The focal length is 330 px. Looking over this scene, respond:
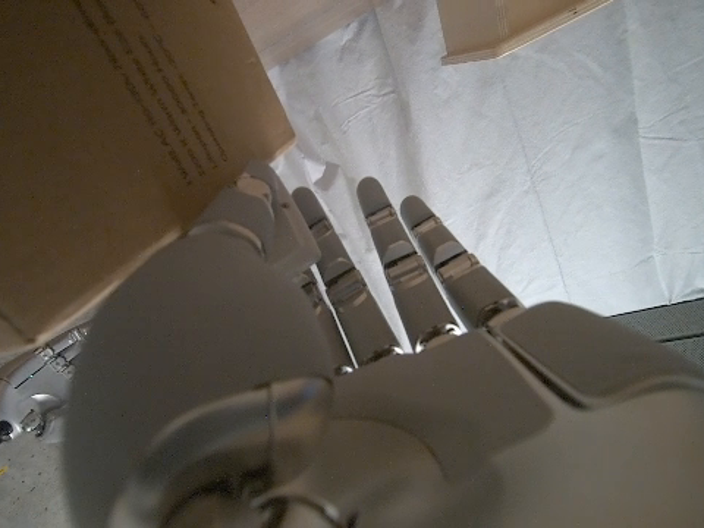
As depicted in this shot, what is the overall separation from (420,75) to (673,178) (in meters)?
0.574

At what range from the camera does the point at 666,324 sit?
1.532 m

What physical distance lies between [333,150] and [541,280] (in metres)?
0.616

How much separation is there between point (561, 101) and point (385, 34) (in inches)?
14.66

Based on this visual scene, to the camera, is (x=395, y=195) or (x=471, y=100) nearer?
(x=471, y=100)

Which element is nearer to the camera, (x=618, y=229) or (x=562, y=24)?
(x=562, y=24)

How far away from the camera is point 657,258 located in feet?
2.684

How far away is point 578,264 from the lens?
0.844 m

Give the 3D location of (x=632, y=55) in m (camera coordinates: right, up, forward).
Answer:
(0.512, 0.351, 0.639)

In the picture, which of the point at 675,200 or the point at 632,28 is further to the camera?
the point at 675,200

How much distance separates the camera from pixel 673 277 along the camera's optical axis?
2.737 ft

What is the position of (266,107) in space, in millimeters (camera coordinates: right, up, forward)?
(-45, 75, 170)

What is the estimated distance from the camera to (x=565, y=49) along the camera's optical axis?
64.4 centimetres

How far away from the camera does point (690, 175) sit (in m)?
0.727

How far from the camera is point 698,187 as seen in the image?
736 millimetres

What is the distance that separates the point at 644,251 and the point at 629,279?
71 mm

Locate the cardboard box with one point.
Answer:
(47, 147)

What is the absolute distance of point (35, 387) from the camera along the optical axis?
1.177ft
